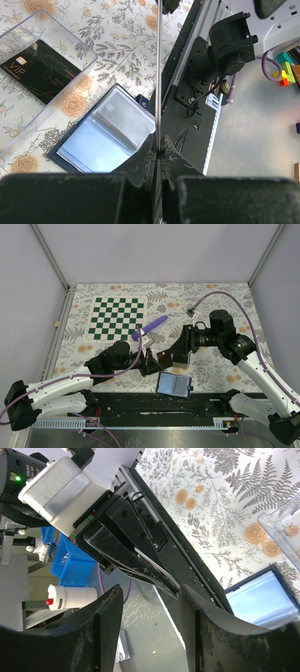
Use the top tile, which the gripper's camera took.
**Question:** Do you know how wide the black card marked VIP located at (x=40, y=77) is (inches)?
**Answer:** 3.0 inches, roughly.

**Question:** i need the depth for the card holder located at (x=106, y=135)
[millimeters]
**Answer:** It's about 325 millimeters away.

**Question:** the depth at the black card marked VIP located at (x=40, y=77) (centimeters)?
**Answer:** Depth: 30.2 centimeters.

